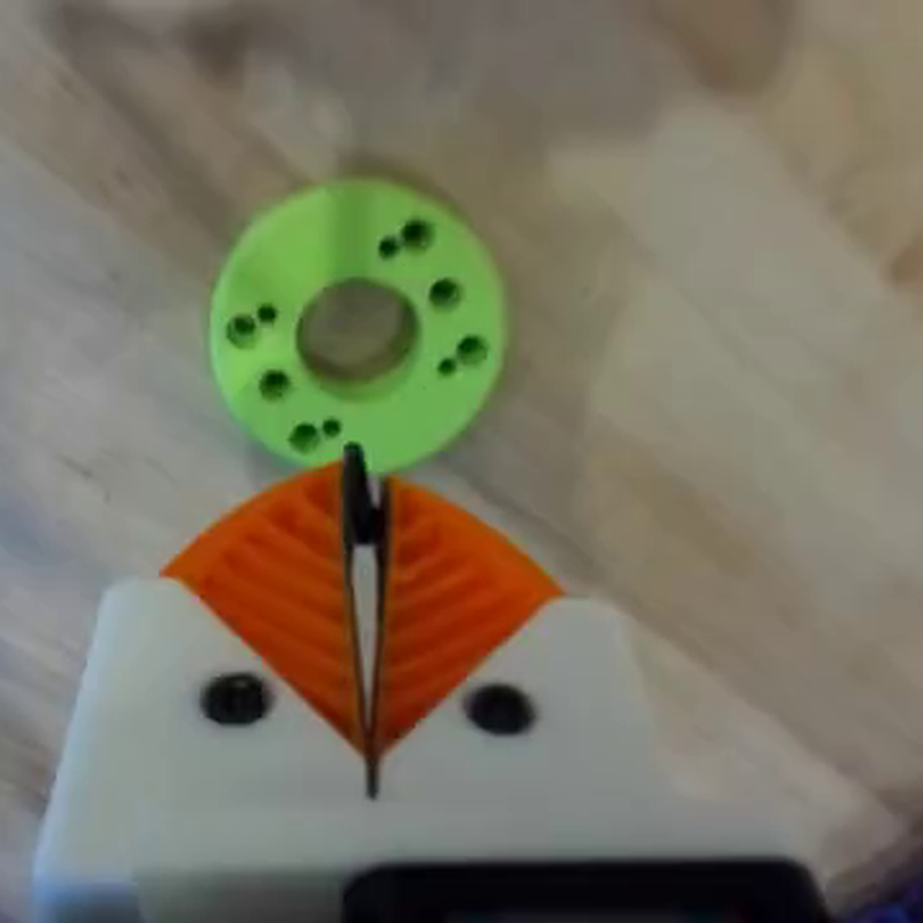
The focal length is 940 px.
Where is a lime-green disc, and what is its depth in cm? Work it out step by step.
Location: (357, 232)
Endpoints: (211, 325), (506, 325)
Span in pixels = 506 - 211 = 295 px
True span ≈ 8.7 cm
Depth = focal length · true span / span in pixels = 940 · 8.7 / 295 = 27.7 cm
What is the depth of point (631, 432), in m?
0.32
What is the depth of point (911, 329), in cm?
30.9
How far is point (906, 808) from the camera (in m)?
0.39
